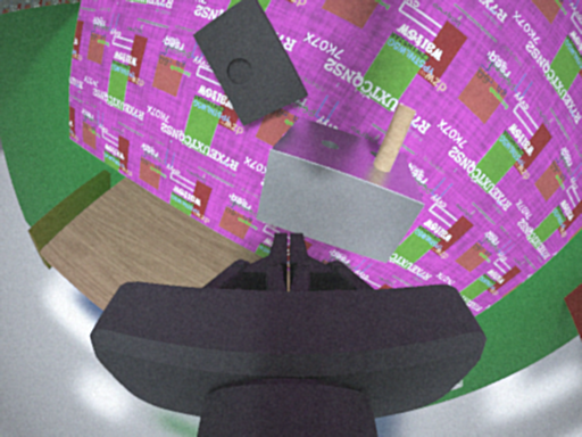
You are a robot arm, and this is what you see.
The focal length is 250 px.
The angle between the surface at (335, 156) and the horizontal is 90°.
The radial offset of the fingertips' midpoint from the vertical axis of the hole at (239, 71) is 13 cm.
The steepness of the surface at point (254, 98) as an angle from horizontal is 0°.
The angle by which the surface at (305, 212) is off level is 0°.
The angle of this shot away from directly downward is 39°.
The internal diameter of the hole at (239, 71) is 3 cm.
